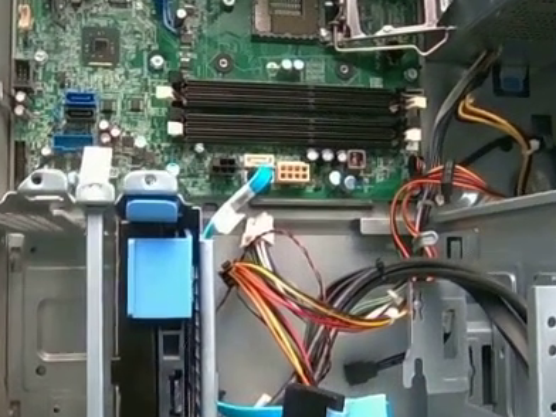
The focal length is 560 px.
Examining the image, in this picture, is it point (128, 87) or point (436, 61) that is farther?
point (436, 61)

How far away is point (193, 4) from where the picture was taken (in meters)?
0.34

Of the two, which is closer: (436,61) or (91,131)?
(91,131)

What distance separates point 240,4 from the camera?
1.124 feet

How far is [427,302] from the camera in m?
0.30

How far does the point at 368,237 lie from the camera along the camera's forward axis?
35.7cm

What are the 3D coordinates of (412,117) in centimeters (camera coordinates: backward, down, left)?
(-33.9, -5.3, -7.8)

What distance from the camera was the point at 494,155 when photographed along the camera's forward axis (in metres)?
0.38

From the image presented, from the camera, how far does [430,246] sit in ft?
1.05

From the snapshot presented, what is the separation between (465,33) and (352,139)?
87 mm

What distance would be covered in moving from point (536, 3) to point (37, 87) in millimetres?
270

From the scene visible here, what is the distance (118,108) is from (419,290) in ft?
0.64

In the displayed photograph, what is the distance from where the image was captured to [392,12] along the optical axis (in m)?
0.36

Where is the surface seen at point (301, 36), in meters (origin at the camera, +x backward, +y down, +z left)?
(-0.346, -0.103, -0.013)

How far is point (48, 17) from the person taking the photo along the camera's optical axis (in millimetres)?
316

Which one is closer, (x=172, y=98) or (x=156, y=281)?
(x=156, y=281)

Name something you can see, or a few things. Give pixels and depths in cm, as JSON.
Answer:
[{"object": "disk", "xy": [166, 385], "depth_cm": 18.0}]

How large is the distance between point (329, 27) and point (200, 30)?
7.9 centimetres
